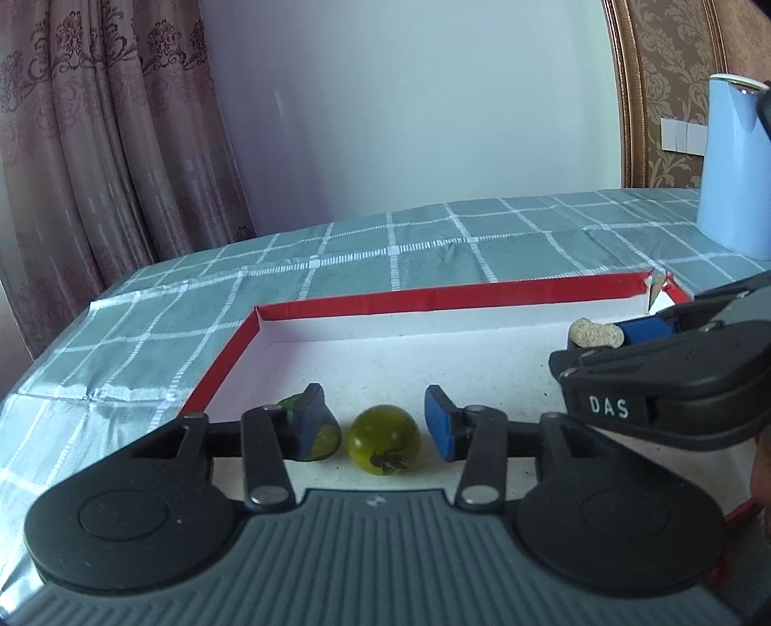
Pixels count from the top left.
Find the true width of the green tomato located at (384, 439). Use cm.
3.3
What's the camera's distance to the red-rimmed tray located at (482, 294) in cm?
24.4
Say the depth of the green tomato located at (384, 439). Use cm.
15.3
